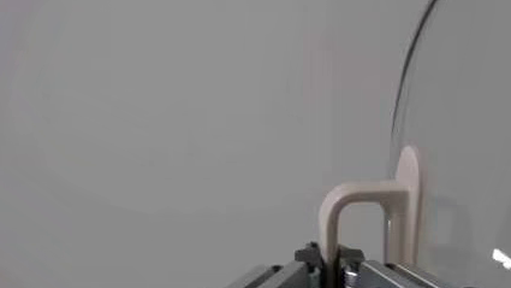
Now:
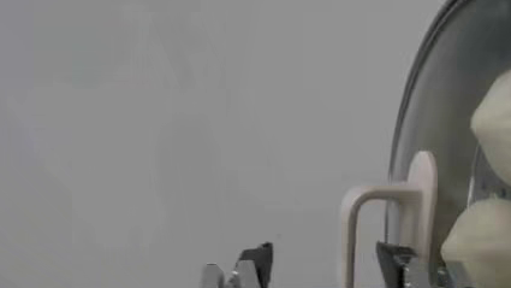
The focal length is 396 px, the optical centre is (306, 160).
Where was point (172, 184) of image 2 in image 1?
out of view
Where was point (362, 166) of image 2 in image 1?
out of view
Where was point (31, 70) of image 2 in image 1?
out of view
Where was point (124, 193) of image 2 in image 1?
out of view
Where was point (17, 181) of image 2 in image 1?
out of view
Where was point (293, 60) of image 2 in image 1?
out of view
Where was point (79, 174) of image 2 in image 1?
out of view
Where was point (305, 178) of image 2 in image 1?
out of view
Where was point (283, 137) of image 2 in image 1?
out of view
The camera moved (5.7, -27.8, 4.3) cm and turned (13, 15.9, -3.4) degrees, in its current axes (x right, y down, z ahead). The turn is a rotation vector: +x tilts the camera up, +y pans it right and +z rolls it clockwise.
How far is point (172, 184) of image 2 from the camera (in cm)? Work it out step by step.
In image 1: out of view, so can't triangulate
Estimated depth: about 55.1 cm
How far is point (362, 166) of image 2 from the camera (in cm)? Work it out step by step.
In image 1: out of view, so can't triangulate
Estimated depth: about 55.9 cm
